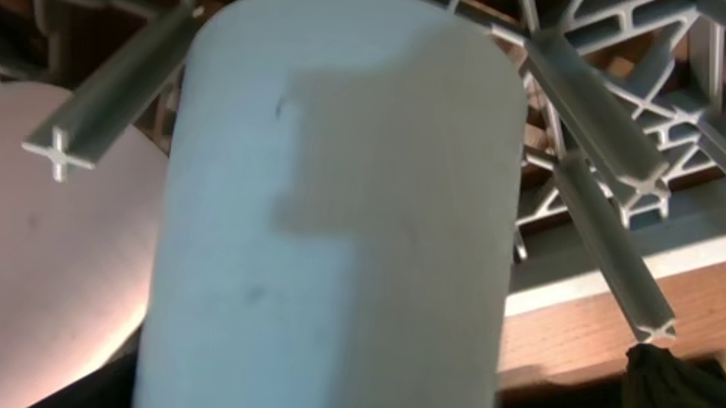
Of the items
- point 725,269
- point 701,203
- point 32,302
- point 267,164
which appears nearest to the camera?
point 267,164

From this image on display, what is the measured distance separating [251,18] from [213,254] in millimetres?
37

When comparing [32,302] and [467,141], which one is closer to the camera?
[467,141]

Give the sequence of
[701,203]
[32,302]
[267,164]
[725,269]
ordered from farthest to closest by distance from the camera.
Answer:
1. [725,269]
2. [701,203]
3. [32,302]
4. [267,164]

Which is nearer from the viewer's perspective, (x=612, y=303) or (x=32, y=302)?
(x=32, y=302)

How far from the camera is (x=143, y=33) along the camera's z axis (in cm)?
13.3

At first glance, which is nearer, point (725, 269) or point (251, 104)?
point (251, 104)

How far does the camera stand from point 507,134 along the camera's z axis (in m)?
0.08

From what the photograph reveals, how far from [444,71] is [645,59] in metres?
0.12

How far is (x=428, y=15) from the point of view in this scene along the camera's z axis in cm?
7.3

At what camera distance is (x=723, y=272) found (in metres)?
0.24

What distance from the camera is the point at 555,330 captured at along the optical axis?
0.902ft

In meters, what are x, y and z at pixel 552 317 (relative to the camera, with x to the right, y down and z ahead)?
(0.107, 0.063, 0.267)

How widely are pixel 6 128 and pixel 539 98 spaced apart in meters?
0.16

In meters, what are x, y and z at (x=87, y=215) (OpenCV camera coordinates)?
(-0.066, 0.003, 0.118)

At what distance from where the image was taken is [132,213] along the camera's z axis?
0.421 ft

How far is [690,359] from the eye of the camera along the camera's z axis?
11.51 inches

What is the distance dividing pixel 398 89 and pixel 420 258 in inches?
0.97

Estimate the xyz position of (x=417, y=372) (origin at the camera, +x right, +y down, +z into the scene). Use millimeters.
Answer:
(8, 24, 68)

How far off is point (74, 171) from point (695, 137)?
20.0 cm

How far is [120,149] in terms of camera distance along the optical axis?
0.423 ft

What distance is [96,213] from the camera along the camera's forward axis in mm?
120

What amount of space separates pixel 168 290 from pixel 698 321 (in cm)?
30.1
